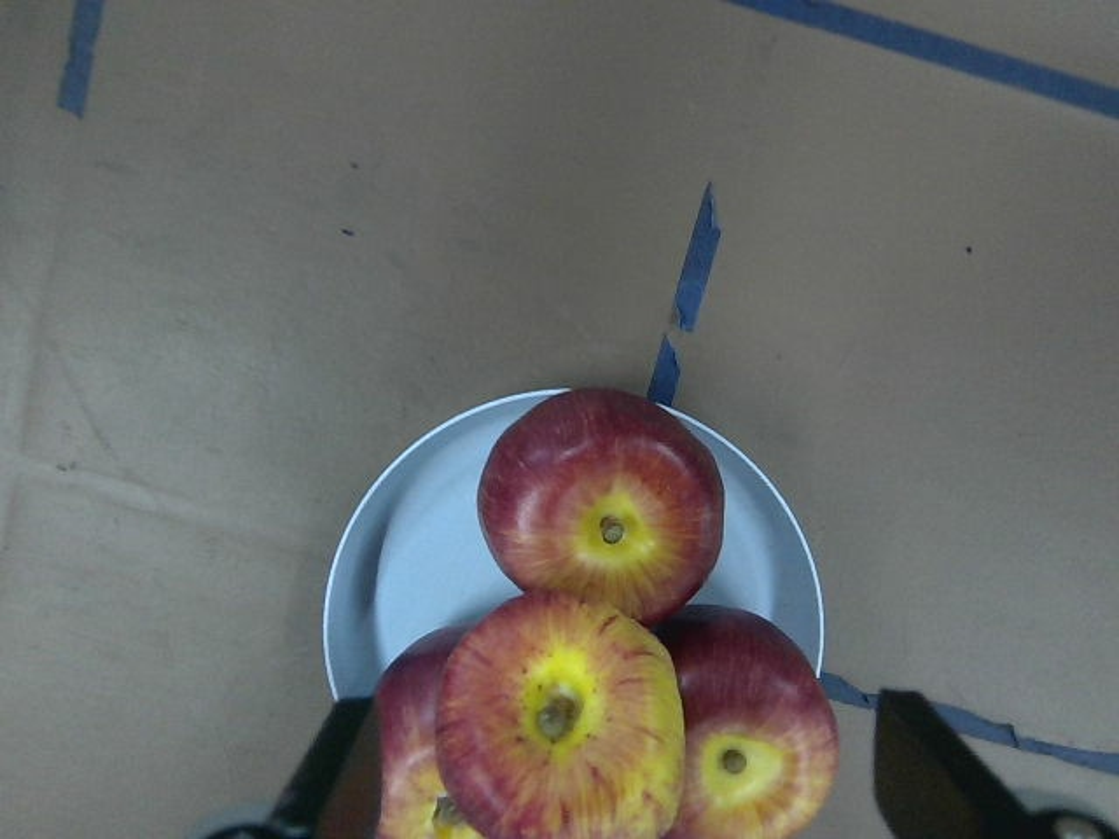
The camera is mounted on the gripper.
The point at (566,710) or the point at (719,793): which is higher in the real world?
The point at (566,710)
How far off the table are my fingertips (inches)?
Around 5.9 in
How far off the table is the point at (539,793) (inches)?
Around 5.0 in
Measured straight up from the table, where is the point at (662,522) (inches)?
Around 2.8 in
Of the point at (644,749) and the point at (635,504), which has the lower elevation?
The point at (635,504)
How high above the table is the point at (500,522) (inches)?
Around 2.7 in
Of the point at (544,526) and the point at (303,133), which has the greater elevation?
The point at (544,526)
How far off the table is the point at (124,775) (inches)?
Around 0.0 in
